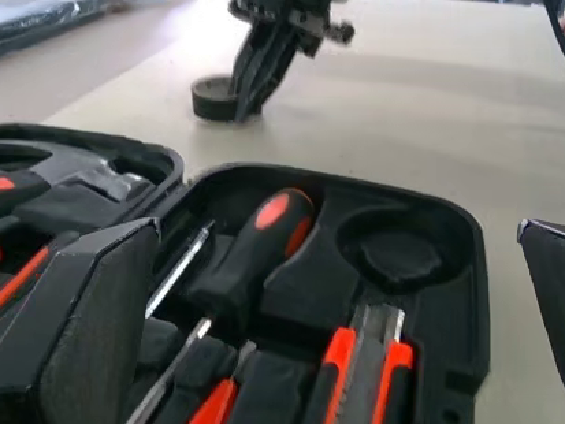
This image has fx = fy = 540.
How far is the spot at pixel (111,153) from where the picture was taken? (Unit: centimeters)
The spot at pixel (111,153) sits about 29.8 cm away.

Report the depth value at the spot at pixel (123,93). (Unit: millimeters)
Looks like 429 mm.

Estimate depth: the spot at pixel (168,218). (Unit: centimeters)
Its depth is about 24.0 cm.

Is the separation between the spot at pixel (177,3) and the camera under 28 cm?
nope

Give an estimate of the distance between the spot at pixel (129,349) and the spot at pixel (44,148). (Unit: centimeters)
Roughly 24.8 cm in a straight line.

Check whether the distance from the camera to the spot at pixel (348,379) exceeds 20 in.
nope

